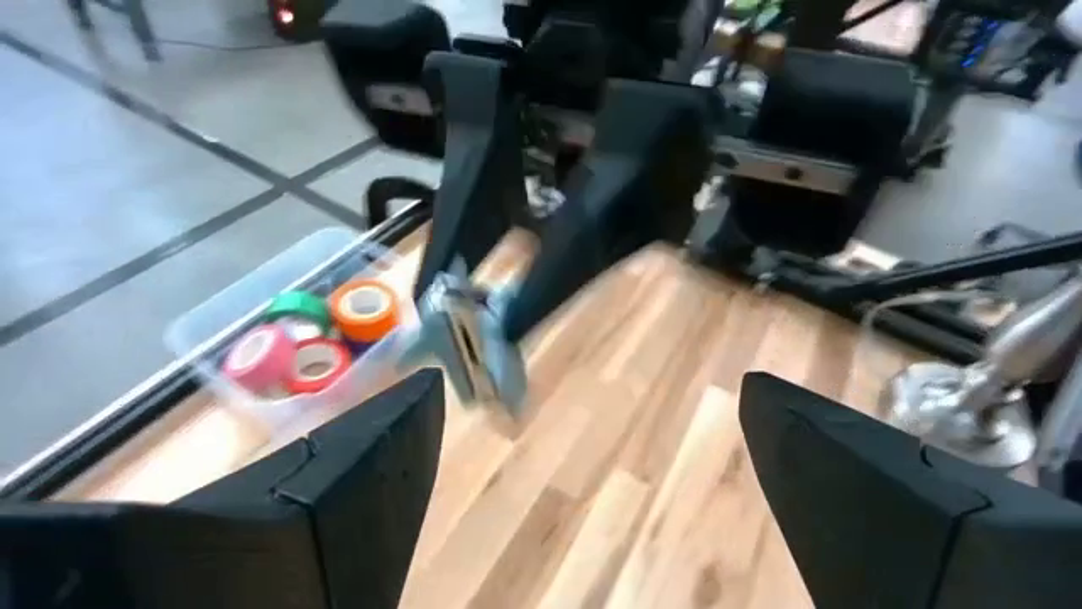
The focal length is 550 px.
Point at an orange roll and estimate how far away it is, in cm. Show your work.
Location: (362, 301)
Edge pixels: (332, 311), (398, 311)
Apparent size = 398 - 332 = 66 px
True size ≈ 6.2 cm
Depth = focal length * true size / apparent size = 550 * 6.2 / 66 = 51.7 cm
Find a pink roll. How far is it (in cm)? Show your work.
Location: (261, 356)
Edge pixels: (238, 382), (286, 335)
Apparent size = sqrt((286 - 238)^2 + (382 - 335)^2) = 67 px
True size ≈ 5.7 cm
Depth = focal length * true size / apparent size = 550 * 5.7 / 67 = 46.8 cm
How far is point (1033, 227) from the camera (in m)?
2.267
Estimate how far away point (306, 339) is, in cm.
52.6
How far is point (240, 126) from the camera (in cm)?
249.7
